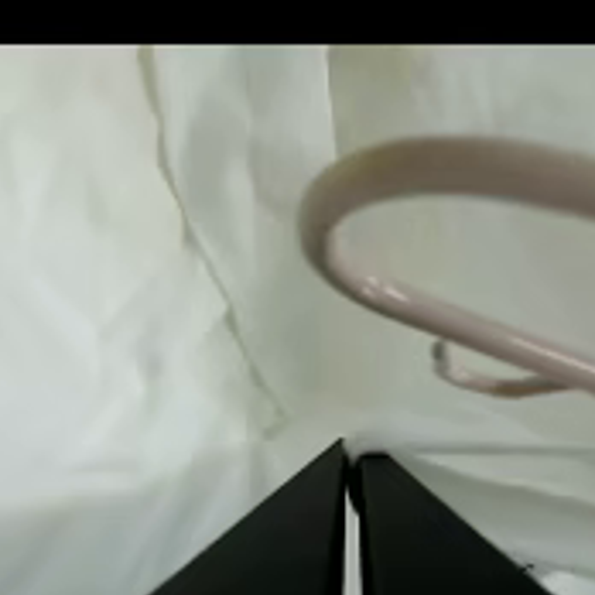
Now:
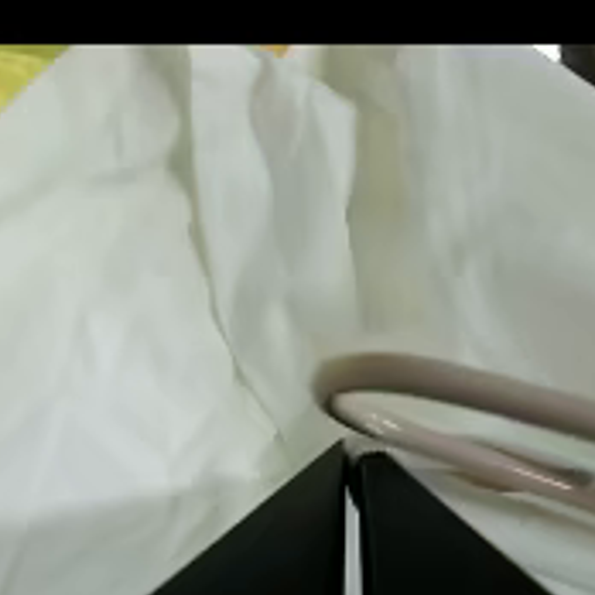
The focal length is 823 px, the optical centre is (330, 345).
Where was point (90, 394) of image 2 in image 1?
[15, 219]
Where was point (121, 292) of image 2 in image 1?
[58, 98]
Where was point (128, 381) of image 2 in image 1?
[62, 210]
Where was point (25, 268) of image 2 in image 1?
out of view
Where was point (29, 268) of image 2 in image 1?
out of view
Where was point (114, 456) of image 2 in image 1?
[41, 300]
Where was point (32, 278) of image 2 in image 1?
out of view
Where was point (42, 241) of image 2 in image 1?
out of view
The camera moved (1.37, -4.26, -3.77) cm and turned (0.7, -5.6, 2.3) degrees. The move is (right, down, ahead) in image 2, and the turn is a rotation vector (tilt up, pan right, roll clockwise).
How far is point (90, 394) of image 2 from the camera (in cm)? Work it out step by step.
Same point in image 1: (15, 219)
Lens distortion: small
Without the rotation = (15, 219) rotated by (-0.7, 5.6, -2.3) degrees = (100, 244)
Shift in y = 244 - 394 = -150 px
Pixels from centre = 244 - 345 = -101 px
Depth = (focal length · move down - pixels from centre · move ahead) / shift = (823 · (-4.26) - (-101) · (-3.77)) / (-150) = (-3505.98 - 380.77) / (-150) = -3886.75 / (-150) = 25.9 cm
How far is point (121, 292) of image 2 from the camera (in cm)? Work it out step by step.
Same point in image 1: (58, 98)
Lens distortion: small
Without the rotation = (58, 98) rotated by (-0.7, 5.6, -2.3) degrees = (136, 125)
Shift in y = 125 - 292 = -167 px
Pixels from centre = 125 - 345 = -220 px
Depth = (focal length · move down - pixels from centre · move ahead) / shift = (823 · (-4.26) - (-220) · (-3.77)) / (-167) = (-3505.98 - 829.4) / (-167) = -4335.38 / (-167) = 26.0 cm
